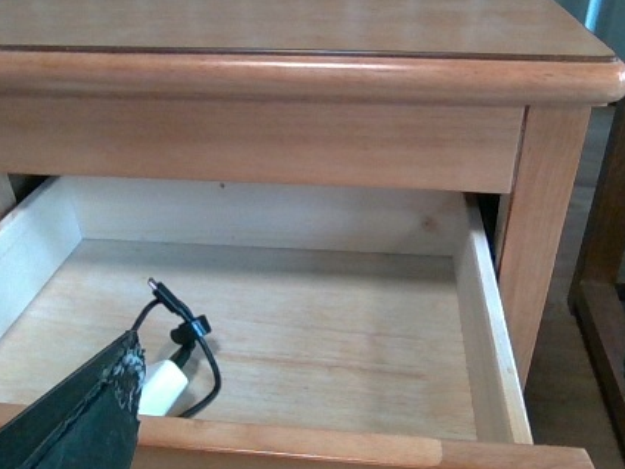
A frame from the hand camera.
Depth check: is the drawer at (339, 341) in front of the point at (336, 422) from the camera's point of view? Write 1 for yes and 0 for no. 0
Need depth of the charger at (164, 388) from the camera. Approx. 14.8 inches
Say the depth of the point at (33, 452). Approx. 2.8 inches
Which is farther from the spot the photo was taken from, the point at (326, 375) or the point at (386, 249)? The point at (386, 249)
